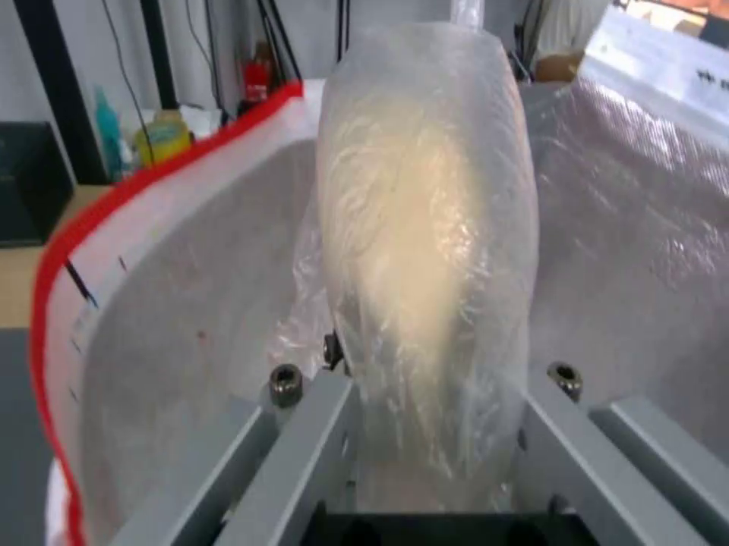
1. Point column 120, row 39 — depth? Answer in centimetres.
109.4 centimetres.
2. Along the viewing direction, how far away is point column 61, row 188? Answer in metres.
0.603 metres.
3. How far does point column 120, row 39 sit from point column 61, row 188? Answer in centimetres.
68.7 centimetres.
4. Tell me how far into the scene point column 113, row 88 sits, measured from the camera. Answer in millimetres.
1063 millimetres.
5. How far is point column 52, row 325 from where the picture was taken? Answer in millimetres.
130 millimetres.
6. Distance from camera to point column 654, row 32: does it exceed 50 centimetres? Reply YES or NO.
NO.
